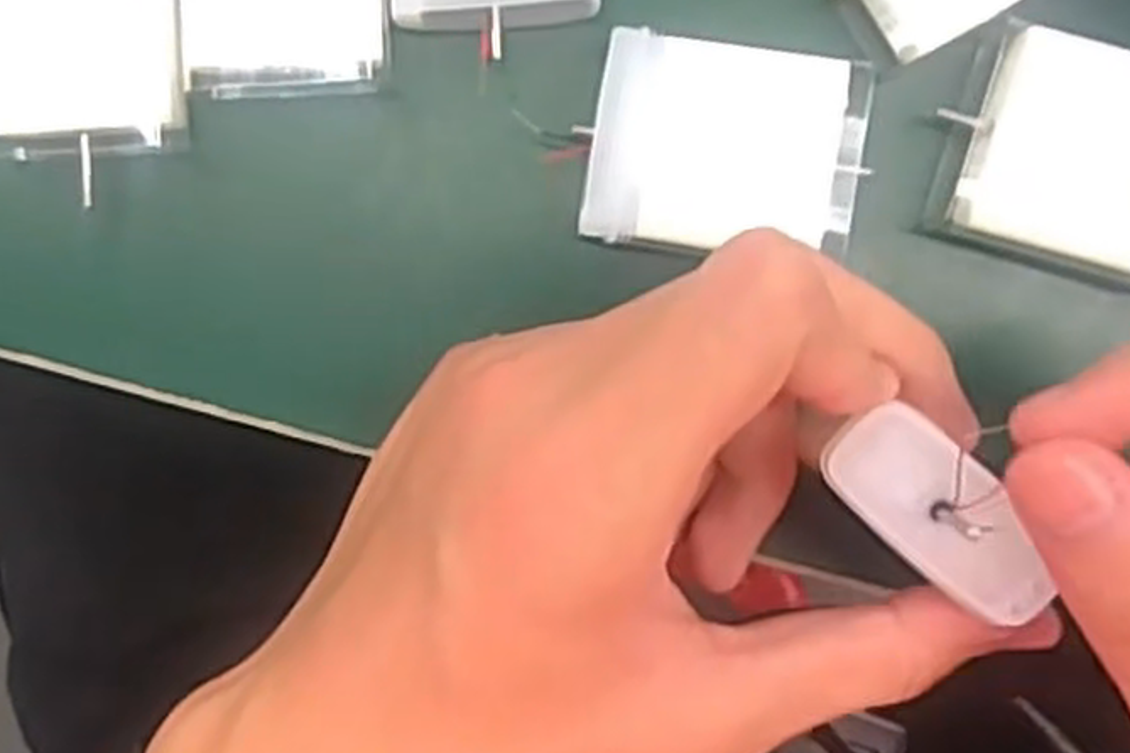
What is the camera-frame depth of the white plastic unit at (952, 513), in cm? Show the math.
Edges: (843, 423), (1048, 609)
True span across the view ≈ 4.6 cm
Span in the image = √((1048 − 843)² + (609 − 423)²) = 277 px
Focal length ≈ 1210 px
Distance from the camera = focal length × true span ÷ span in the image = 1210 × 4.6 ÷ 277 = 20.1 cm
